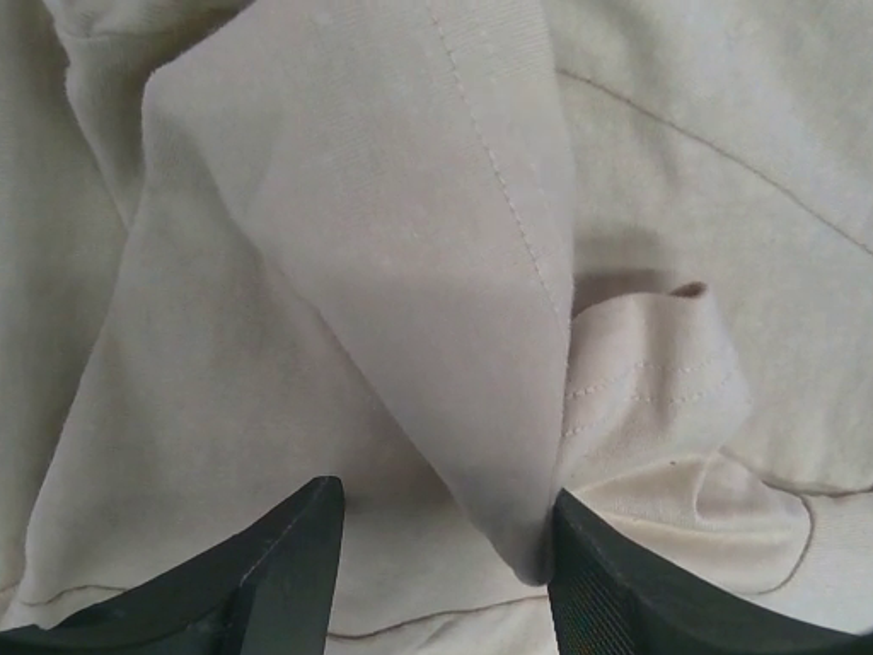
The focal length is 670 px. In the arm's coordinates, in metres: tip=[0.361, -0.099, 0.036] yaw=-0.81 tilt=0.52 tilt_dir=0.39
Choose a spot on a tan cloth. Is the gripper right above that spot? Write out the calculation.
Tan cloth: pixel (297, 239)
Where the gripper would land: (429, 478)
Gap right in the picture ≈ -0.025 m
Gap up in the picture ≈ 0.056 m
Picture right, in the arm's axes = (cos(yaw), sin(yaw)) = (cos(-0.81), sin(-0.81)) = (0.689, -0.724)
Picture up, in the arm's axes = (-sin(yaw), cos(yaw)) = (0.724, 0.689)
Move = gap right × picture right + gap up × picture up = -0.025 × (0.689, -0.724) + 0.056 × (0.724, 0.689) = (0.023, 0.057) m
Target = tip + move = (0.361, -0.099) + (0.023, 0.057) = (0.384, -0.042) m
Distance to move = √(0.023² + 0.057²) = 0.061 m
Lined up (within 0.02 m)? 0.061 ≥ 0.02, so no
